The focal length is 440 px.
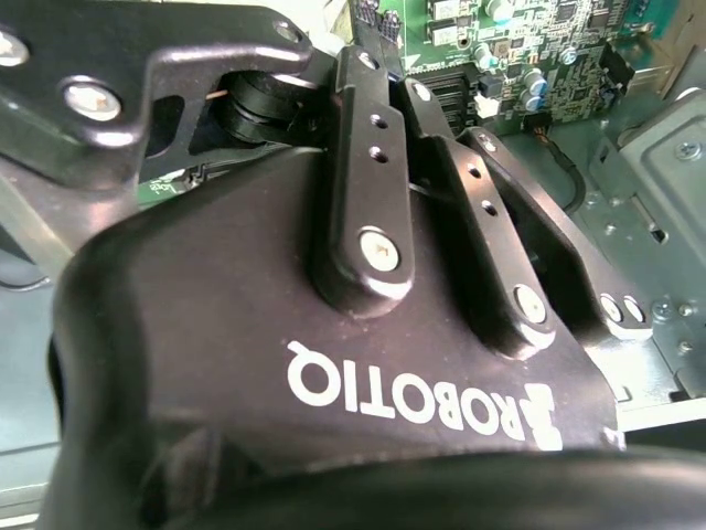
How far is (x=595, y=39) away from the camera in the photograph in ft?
0.635

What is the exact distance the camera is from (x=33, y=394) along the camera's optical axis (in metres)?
0.216

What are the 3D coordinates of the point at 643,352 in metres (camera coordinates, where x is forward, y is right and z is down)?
(0.160, 0.109, 0.033)

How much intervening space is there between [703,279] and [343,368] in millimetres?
152

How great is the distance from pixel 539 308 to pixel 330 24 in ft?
0.459

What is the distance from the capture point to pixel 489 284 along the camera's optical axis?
8.2 centimetres

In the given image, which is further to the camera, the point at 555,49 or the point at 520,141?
the point at 520,141

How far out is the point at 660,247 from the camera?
16.8 cm

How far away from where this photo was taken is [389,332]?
0.243 ft

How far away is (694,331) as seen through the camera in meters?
0.154

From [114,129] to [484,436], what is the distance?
0.078 m

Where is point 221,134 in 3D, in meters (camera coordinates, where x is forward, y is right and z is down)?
(0.118, -0.035, -0.035)

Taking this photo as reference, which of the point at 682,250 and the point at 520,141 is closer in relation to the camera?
the point at 682,250

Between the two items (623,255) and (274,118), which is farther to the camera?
(623,255)

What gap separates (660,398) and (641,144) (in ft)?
0.330

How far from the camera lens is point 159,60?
85 mm

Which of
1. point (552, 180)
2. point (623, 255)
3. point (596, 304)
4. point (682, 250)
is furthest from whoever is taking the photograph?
point (552, 180)

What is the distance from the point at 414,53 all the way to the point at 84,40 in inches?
5.71

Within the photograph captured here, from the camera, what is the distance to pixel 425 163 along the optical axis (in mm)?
112

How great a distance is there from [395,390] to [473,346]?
0.021 meters

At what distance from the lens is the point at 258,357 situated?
61mm

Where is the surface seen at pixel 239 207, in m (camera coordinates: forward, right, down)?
(0.077, -0.019, -0.010)

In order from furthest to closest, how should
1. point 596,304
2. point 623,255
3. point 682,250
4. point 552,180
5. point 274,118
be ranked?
point 552,180 → point 623,255 → point 682,250 → point 274,118 → point 596,304
